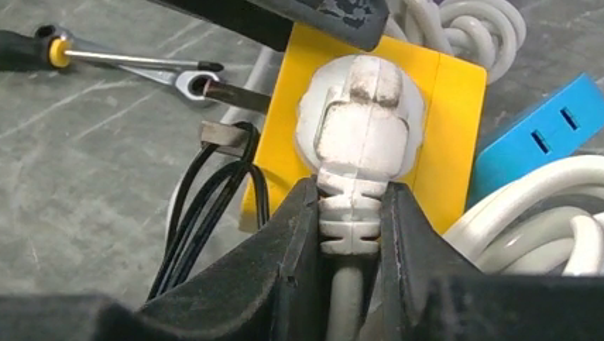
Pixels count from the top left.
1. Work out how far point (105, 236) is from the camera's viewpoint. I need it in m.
0.337
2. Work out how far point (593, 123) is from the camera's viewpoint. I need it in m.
0.177
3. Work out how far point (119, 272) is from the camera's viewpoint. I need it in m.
0.325
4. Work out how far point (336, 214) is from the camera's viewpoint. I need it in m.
0.129
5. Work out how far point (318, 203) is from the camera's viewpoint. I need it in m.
0.128
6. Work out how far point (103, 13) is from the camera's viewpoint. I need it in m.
0.422
